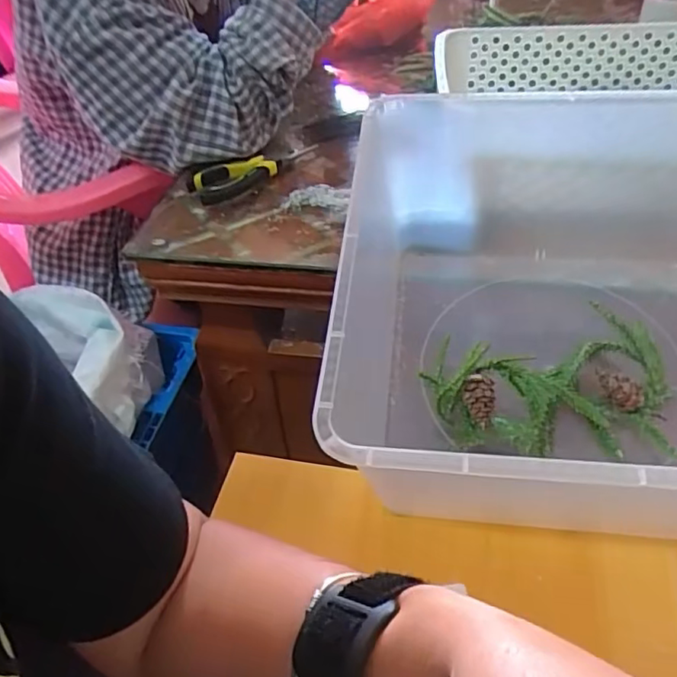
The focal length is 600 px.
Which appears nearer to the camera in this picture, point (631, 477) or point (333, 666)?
point (333, 666)

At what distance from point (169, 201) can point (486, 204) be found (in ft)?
1.16

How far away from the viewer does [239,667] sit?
24.6cm

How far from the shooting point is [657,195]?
0.48 metres

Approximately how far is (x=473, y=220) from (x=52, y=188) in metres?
0.66

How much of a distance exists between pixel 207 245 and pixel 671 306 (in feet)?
1.38

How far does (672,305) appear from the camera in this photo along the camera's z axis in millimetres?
490

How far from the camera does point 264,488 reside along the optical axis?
1.421 feet

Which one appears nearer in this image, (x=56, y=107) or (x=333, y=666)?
(x=333, y=666)

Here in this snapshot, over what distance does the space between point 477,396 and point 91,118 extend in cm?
55.9

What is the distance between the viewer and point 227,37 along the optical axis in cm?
66.3

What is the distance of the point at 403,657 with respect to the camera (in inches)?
7.12

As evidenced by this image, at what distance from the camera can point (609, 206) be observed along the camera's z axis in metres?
0.50

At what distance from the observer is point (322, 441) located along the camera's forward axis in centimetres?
28.6

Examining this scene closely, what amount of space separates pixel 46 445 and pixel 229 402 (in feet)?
1.83

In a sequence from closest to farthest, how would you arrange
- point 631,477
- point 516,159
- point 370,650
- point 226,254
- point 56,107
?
point 370,650 < point 631,477 < point 516,159 < point 226,254 < point 56,107

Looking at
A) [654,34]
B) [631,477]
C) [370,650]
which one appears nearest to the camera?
[370,650]

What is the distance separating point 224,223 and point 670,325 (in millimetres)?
424

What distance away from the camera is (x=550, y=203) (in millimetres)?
506

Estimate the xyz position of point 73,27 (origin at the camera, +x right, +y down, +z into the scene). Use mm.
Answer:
(-278, -326, 626)

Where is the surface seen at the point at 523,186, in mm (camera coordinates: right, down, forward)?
(154, -126, 496)

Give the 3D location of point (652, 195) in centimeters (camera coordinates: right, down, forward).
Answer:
(25.5, -11.6, 48.6)
